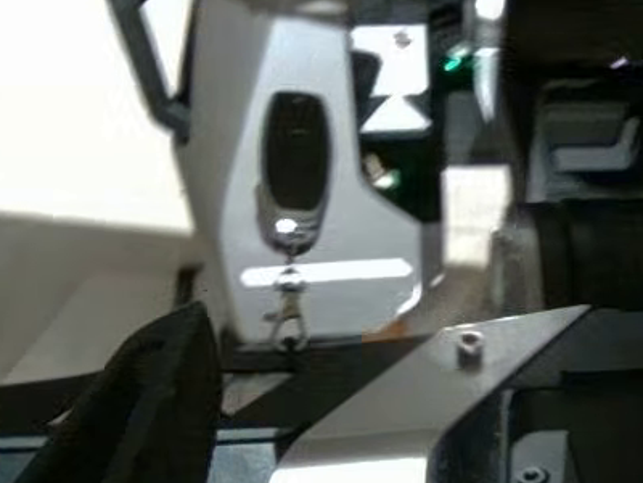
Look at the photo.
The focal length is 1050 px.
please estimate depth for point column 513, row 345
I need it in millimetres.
Approximately 354 millimetres.
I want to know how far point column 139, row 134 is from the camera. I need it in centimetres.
Approximately 100.0 centimetres.
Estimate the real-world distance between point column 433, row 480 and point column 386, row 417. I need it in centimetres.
Approximately 2.6 centimetres.
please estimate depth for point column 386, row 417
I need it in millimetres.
Approximately 341 millimetres.
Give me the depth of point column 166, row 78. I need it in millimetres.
Approximately 666 millimetres.
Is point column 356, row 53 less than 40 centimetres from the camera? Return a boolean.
False
